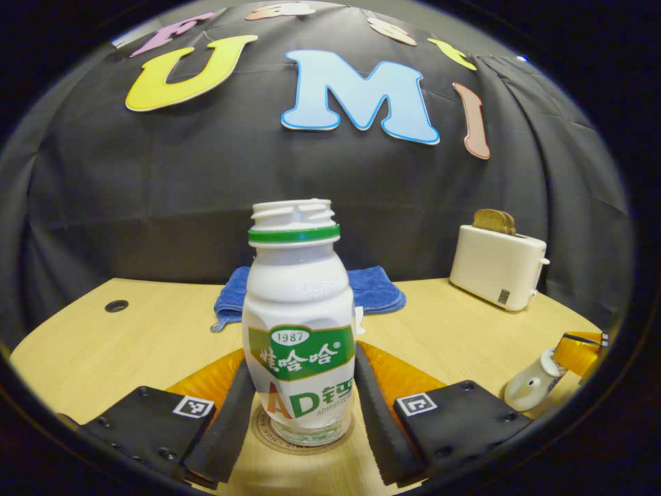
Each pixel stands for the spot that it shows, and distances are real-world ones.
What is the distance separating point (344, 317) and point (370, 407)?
53 millimetres

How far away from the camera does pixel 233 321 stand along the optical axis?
30.0cm

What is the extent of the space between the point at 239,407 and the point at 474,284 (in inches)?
20.71

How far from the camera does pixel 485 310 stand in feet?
1.192

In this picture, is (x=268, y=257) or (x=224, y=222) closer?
(x=268, y=257)

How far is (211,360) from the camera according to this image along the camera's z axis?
0.211 meters

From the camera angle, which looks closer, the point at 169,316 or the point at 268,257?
the point at 268,257

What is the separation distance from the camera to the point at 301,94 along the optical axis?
35.7cm

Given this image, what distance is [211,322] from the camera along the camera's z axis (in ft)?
0.963

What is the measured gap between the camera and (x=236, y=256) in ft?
1.404

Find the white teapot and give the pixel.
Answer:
(529, 386)

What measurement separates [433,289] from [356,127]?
445mm

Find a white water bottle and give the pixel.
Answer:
[301,310]

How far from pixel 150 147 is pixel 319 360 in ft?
1.854

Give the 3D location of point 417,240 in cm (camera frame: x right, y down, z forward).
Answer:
(20.8, -2.2, 49.4)

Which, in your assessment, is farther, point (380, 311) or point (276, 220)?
point (380, 311)

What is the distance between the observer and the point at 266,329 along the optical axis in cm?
8.1

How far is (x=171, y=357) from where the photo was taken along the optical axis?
7.60 inches

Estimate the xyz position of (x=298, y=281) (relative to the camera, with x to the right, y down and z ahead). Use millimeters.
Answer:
(-12, 15, 84)

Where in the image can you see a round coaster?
[273,435]
